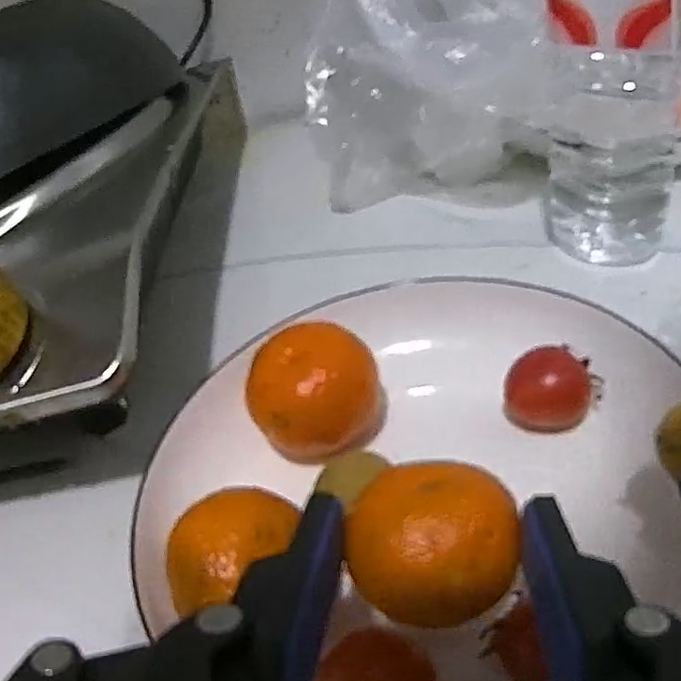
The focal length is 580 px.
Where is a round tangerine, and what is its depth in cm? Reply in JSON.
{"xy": [433, 543], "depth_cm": 11.0}
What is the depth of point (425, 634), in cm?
14.3
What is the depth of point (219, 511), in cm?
12.9
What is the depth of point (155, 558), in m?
0.14
